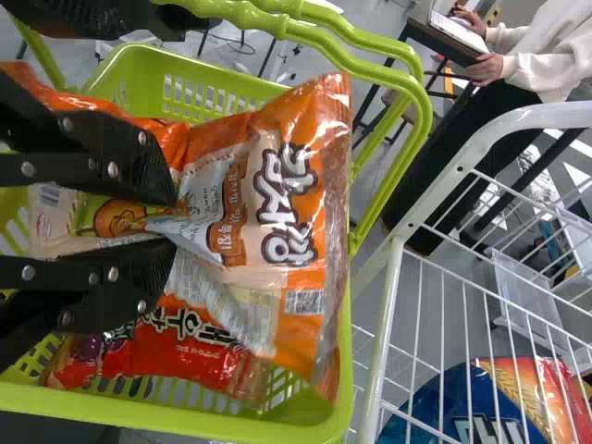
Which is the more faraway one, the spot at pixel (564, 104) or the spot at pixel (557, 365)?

the spot at pixel (557, 365)

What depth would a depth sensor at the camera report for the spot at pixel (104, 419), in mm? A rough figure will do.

around 182 millimeters

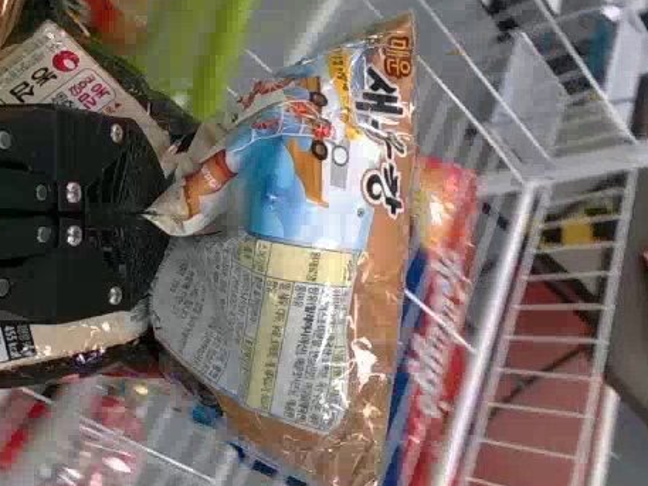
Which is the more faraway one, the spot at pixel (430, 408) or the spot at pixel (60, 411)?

the spot at pixel (430, 408)

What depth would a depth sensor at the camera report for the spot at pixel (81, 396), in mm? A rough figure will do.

around 261 millimeters

